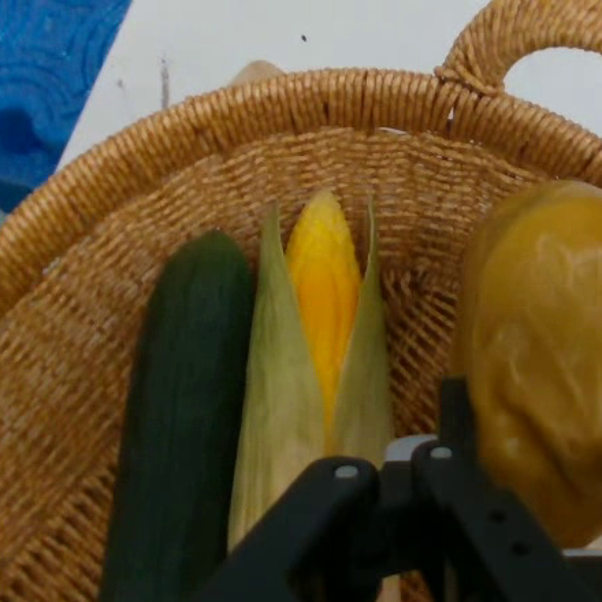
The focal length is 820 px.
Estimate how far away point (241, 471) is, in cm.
24.2
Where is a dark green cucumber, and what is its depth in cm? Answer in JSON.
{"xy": [173, 439], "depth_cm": 25.6}
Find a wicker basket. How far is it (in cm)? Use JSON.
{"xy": [106, 149], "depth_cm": 25.9}
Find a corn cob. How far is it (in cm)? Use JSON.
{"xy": [319, 357], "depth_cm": 24.9}
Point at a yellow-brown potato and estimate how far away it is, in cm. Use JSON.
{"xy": [564, 342], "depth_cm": 16.7}
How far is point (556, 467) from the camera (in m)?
0.169
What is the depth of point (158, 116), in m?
0.257
